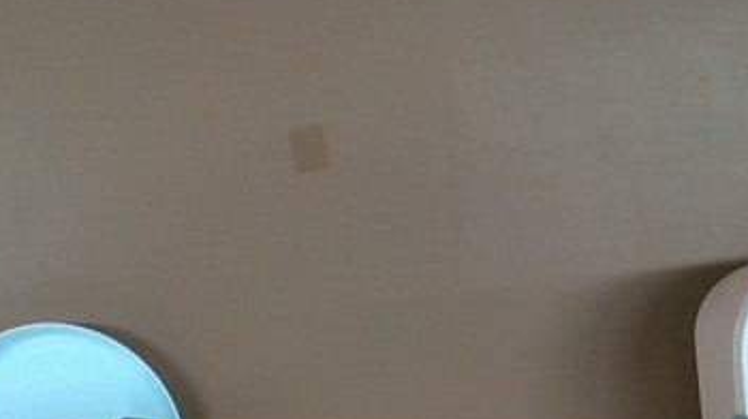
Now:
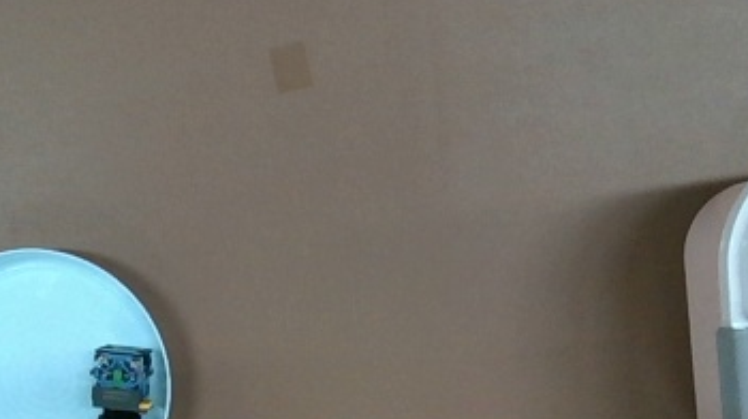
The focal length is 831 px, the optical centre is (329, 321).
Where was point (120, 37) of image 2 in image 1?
[143, 117]
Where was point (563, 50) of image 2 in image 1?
[574, 135]
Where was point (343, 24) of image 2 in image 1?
[360, 108]
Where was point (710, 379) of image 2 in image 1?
out of view
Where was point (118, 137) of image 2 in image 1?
[139, 214]
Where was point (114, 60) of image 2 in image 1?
[136, 140]
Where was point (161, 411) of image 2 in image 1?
out of view
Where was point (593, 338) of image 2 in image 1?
[605, 415]
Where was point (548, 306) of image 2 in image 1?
[560, 383]
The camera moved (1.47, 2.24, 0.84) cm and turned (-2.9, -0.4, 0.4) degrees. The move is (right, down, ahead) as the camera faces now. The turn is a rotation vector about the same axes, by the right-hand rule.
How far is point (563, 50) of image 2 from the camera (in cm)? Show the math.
Same point in image 1: (574, 135)
Lens distortion: small
Corrected for the turn = (574, 135) rotated by (2.9, 0.4, -0.4) degrees = (582, 88)
Shift in y = 88 - 50 = 38 px
Pixels from centre = 88 - 321 = -233 px
Depth = (focal length * move down - pixels from centre * move ahead) / shift = (831 * 2.24 - (-233) * 0.84) / 38 = (1861.44 - (-195.72)) / 38 = 2057.16 / 38 = 54.1 cm
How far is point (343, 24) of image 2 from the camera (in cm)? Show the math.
Same point in image 1: (360, 108)
Lens distortion: small
Corrected for the turn = (360, 108) rotated by (2.9, 0.4, -0.4) degrees = (365, 62)
Shift in y = 62 - 24 = 38 px
Pixels from centre = 62 - 321 = -259 px
Depth = (focal length * move down - pixels from centre * move ahead) / shift = (831 * 2.24 - (-259) * 0.84) / 38 = (1861.44 - (-217.56)) / 38 = 2079 / 38 = 54.7 cm
